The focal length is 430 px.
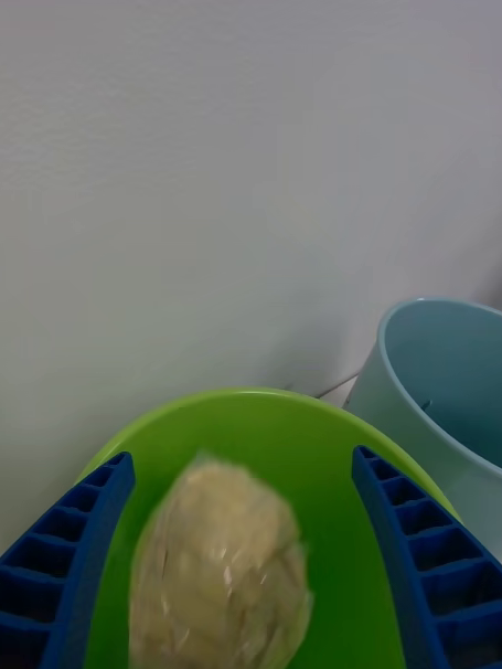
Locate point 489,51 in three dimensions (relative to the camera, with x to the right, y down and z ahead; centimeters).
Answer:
(18.7, -22.2, 34.1)

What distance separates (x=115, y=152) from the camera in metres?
0.198

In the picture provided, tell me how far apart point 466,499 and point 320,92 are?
0.802ft

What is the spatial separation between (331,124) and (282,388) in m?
0.270

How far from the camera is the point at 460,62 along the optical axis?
325mm

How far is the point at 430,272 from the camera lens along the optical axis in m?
0.542

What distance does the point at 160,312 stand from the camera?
277 mm

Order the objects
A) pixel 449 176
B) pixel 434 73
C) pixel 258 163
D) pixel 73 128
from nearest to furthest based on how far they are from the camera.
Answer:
pixel 73 128 < pixel 258 163 < pixel 434 73 < pixel 449 176

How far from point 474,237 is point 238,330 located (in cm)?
39.7

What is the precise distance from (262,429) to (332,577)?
9.5 centimetres

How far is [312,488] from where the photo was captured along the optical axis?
0.246m

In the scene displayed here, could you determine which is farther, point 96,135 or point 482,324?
point 482,324

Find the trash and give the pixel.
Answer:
[222,586]

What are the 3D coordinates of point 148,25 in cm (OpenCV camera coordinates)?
(-4.2, -12.6, 17.6)

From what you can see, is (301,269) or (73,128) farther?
(301,269)

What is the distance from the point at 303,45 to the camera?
22.9 centimetres

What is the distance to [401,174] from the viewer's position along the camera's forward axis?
0.366 meters

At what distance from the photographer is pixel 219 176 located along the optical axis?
0.800ft
